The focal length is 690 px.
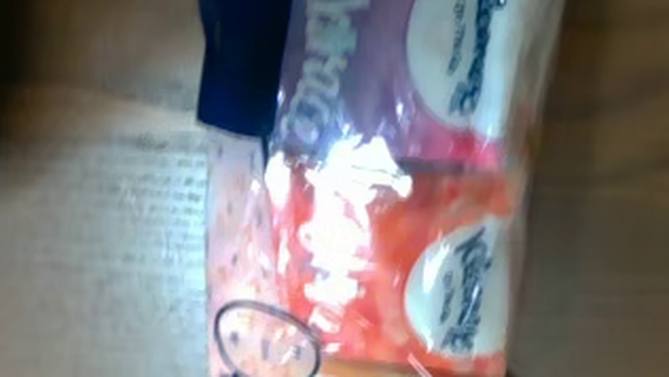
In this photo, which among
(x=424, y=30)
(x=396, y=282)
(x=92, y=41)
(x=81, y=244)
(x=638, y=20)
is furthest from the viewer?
(x=81, y=244)

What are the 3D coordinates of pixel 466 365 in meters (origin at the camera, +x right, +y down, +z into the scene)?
(0.030, 0.040, 0.153)

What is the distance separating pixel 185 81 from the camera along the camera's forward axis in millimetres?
201

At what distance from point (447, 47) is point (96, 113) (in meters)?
0.126

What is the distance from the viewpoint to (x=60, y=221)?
22.9cm

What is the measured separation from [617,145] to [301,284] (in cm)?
9.8

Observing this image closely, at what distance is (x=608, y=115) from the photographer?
181 millimetres

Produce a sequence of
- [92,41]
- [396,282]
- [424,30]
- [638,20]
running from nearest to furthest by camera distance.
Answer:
[424,30]
[396,282]
[638,20]
[92,41]

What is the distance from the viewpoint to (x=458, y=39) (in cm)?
12.0

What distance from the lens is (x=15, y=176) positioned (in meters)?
0.225

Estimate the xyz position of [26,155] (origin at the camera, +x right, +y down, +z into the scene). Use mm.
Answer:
(-91, -10, 221)

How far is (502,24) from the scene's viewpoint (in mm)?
117

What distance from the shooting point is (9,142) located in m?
0.220

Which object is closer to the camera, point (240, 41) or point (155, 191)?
point (240, 41)

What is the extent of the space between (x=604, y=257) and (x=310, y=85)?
0.387ft

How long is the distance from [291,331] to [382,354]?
0.070ft

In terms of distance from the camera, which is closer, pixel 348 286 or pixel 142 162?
pixel 348 286

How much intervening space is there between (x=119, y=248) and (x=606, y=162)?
15.3 cm

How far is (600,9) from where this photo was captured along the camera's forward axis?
0.170 metres

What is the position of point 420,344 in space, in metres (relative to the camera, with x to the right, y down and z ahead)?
(0.019, 0.035, 0.151)

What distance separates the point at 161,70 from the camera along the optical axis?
201 mm

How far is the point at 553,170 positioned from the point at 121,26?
0.126m
